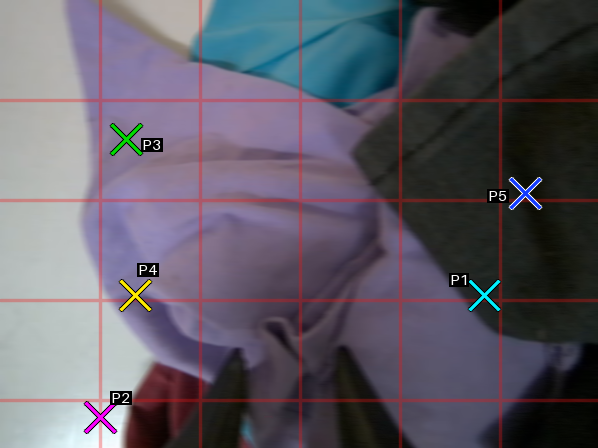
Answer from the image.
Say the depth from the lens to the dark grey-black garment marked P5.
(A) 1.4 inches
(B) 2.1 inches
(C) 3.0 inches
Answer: C
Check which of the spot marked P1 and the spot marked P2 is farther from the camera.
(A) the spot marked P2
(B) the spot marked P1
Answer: A
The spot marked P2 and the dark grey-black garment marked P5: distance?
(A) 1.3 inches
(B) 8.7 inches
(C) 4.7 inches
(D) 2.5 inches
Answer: B
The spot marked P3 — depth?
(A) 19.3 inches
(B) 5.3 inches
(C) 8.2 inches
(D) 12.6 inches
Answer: B
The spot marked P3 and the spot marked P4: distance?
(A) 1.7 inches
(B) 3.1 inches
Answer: B
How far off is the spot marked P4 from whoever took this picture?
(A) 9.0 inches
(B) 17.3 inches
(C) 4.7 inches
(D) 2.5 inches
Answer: C
